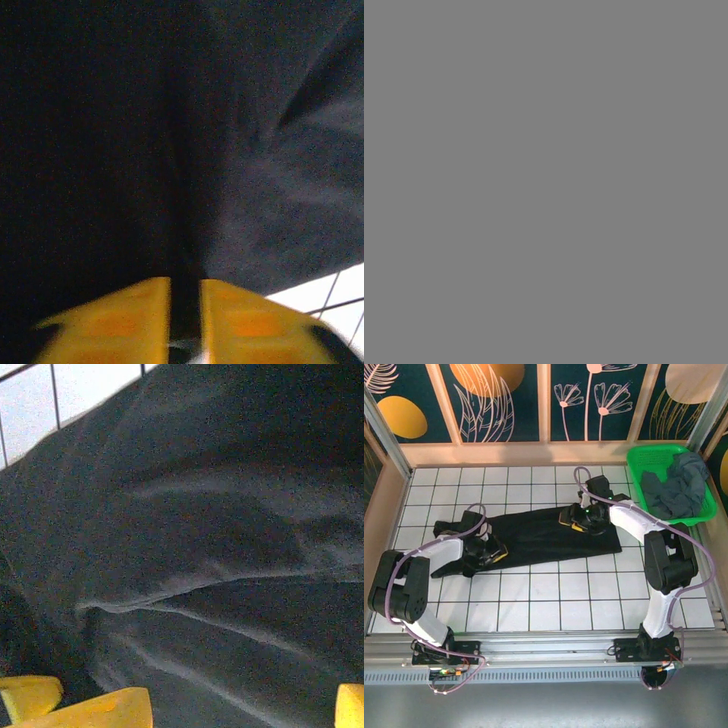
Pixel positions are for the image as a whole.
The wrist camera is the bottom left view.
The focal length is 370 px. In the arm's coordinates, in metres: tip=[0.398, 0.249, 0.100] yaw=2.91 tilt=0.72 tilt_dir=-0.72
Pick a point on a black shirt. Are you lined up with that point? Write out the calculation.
Black shirt: at (311, 526)
Going straight down, the gripper lands at: (360, 625)
Offset right in the picture: about -0.018 m
Offset up in the picture: about 0.041 m
Picture right, in the arm's axes = (cos(yaw), sin(yaw)) = (cos(2.91), sin(2.91)) = (-0.973, 0.230)
Picture up, in the arm's axes = (-sin(yaw), cos(yaw)) = (-0.230, -0.973)
Move = offset right * picture right + offset up * picture up = -0.018 * (-0.973, 0.230) + 0.041 * (-0.230, -0.973) = (0.008, -0.044) m
Target = tip + move = (0.398, 0.249) + (0.008, -0.044) = (0.406, 0.205) m
Length of the move = sqrt(0.008^2 + (-0.044)^2) = 0.045 m
Lined up (within 0.02 m)? 0.045 >= 0.02, so no
